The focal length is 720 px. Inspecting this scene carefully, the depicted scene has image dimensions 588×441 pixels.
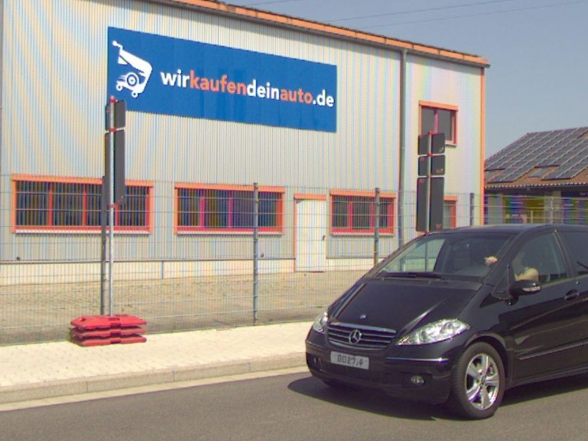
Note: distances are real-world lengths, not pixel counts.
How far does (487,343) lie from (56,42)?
14.2 m

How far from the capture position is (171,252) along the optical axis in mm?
19493

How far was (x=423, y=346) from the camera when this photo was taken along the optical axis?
22.8 ft

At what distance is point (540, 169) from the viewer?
50.8 m

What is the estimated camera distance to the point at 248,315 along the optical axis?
11781mm

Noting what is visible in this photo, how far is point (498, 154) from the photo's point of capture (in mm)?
56849

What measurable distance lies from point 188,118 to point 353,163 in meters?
6.39

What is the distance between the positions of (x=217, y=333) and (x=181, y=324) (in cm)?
119

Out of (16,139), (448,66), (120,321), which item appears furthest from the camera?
(448,66)

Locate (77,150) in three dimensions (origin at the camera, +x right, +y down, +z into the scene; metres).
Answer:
(-5.52, -1.73, 17.79)

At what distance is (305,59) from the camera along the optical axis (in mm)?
22582

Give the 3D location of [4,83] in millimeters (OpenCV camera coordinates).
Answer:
(-6960, -3163, 16503)

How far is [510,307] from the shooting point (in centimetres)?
674

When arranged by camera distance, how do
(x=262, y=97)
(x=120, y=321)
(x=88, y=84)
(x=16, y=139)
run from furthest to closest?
(x=262, y=97), (x=88, y=84), (x=16, y=139), (x=120, y=321)

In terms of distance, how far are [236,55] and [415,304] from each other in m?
15.1

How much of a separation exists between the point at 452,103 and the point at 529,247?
19012 mm

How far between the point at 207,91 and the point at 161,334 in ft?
39.8

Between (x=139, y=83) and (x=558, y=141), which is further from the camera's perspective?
(x=558, y=141)

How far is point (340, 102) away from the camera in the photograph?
23598mm

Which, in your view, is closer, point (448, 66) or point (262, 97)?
point (262, 97)

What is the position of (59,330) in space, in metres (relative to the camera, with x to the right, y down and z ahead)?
(-3.23, 1.47, 9.65)

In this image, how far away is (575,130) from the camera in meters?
56.7
